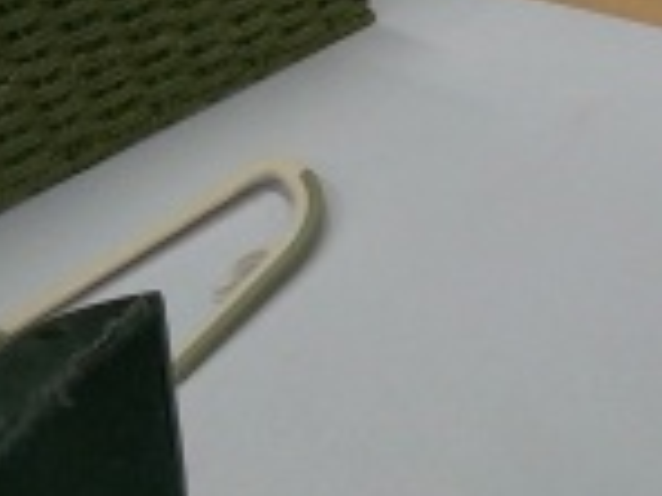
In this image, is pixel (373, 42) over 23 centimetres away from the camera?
yes
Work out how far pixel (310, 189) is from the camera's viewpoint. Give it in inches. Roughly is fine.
approximately 16 inches
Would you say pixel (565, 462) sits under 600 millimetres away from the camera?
yes
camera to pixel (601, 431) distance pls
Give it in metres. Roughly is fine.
approximately 0.28 metres
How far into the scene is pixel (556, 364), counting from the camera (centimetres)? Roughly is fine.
approximately 31 centimetres
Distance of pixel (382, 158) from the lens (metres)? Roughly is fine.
approximately 0.44 metres
